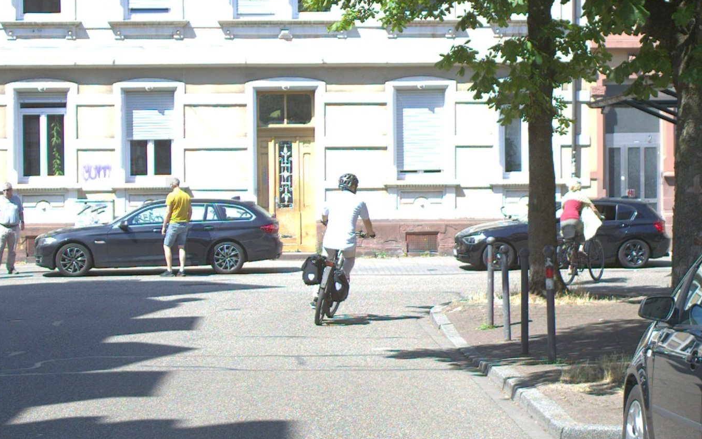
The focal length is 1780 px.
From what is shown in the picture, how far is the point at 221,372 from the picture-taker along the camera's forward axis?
53.0 feet

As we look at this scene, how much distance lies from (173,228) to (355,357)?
17144 millimetres

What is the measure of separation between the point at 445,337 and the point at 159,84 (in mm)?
20697

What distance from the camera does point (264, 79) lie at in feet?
130

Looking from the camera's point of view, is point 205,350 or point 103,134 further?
point 103,134

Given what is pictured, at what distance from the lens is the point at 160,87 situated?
130ft

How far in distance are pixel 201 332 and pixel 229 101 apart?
19.6 meters

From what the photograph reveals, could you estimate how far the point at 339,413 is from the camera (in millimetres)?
13298

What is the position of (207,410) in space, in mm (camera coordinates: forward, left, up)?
(13247, 1067, -1409)

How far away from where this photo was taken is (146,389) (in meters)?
14.7

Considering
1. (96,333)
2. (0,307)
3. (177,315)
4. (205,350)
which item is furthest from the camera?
(0,307)

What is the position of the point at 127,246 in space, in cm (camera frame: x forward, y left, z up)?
(3465, 434, -51)

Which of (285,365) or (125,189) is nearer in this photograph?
(285,365)

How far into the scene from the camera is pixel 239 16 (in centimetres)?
3954

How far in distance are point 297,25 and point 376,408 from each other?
26.5 metres

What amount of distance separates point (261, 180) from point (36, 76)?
215 inches

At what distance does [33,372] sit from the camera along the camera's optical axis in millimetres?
16458

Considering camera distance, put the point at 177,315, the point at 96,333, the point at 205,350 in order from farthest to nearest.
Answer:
the point at 177,315
the point at 96,333
the point at 205,350

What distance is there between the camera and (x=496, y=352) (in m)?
18.1

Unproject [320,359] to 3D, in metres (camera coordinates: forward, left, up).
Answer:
(17.38, 0.30, -1.35)

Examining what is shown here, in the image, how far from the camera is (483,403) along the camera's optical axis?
45.4 feet

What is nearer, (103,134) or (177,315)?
(177,315)

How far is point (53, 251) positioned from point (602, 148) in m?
12.5
